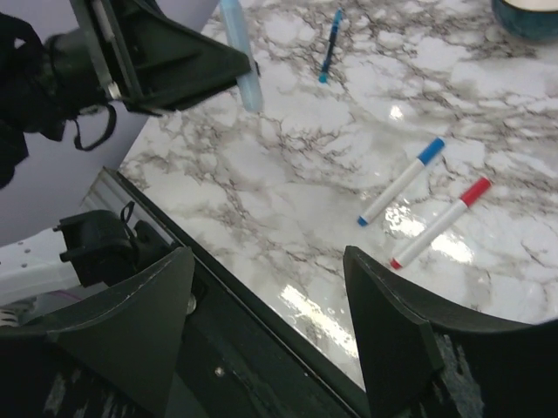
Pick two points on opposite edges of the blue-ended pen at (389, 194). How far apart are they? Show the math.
Actual size ~ 12.3 cm
Opposite edges: (360, 225), (441, 140)
Size in pixels = sqrt((441 - 360)**2 + (225 - 140)**2) = 117 px
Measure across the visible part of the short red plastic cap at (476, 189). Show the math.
Actual size ~ 3.1 cm
Opposite edges: (464, 202), (488, 179)
Size in pixels = sqrt((488 - 464)**2 + (202 - 179)**2) = 33 px
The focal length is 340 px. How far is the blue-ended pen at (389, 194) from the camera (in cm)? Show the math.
Distance = focal length * actual size / size in pixels = 340 * 12.3 / 117 = 35.7 cm
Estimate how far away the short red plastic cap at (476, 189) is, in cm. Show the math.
Distance = focal length * actual size / size in pixels = 340 * 3.1 / 33 = 31.9 cm
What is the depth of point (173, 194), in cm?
55.8
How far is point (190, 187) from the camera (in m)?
0.54
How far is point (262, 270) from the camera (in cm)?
43.1
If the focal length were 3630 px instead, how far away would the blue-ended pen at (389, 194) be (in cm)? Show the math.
Distance = focal length * actual size / size in pixels = 3630 * 12.3 / 117 = 381.6 cm
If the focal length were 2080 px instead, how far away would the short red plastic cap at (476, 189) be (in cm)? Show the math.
Distance = focal length * actual size / size in pixels = 2080 * 3.1 / 33 = 195.4 cm
